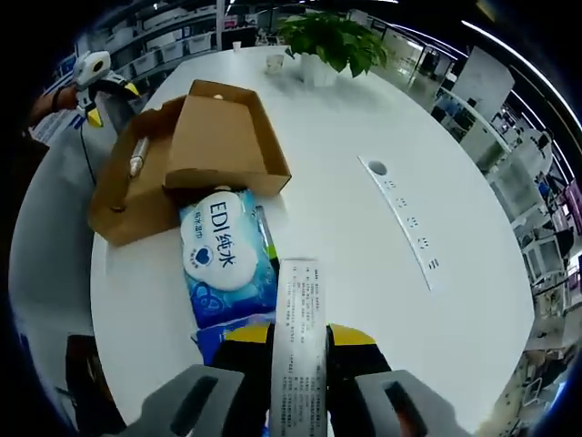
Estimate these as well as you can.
The box located at (182, 155) sits 8 in from the camera.
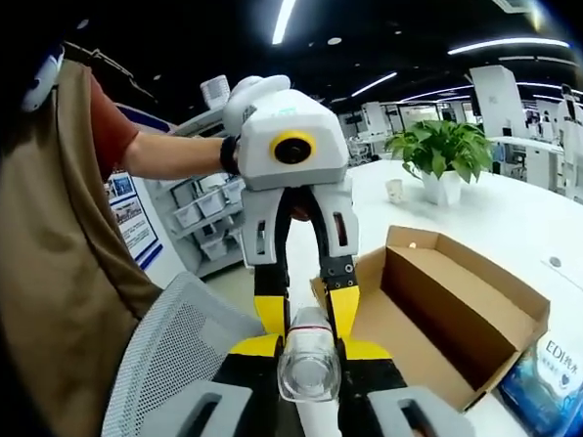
The white pot located at (441, 190) sits 22 in from the camera.
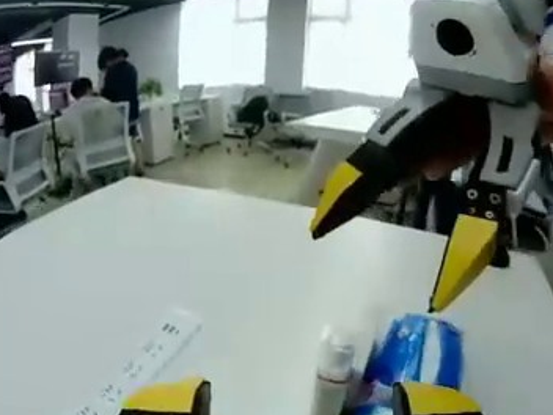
The point at (65, 58) sits 109 in from the camera.
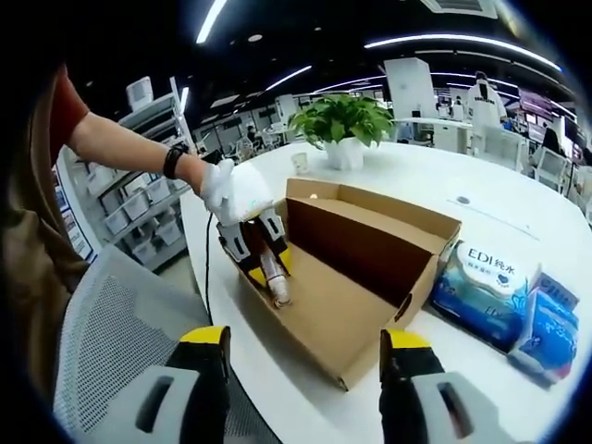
The open brown cardboard shoe box located at (360, 259) sits 11 in from the camera.
